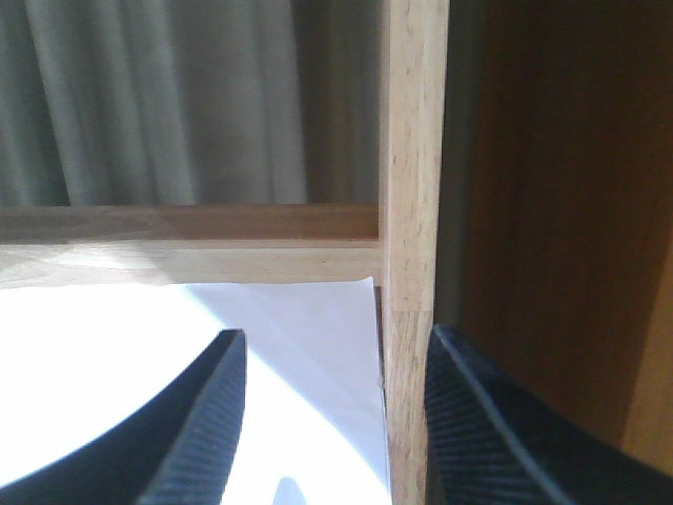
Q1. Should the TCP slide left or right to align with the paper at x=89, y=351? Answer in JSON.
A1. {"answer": "left"}

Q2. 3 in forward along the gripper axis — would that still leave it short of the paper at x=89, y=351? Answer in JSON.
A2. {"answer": true}

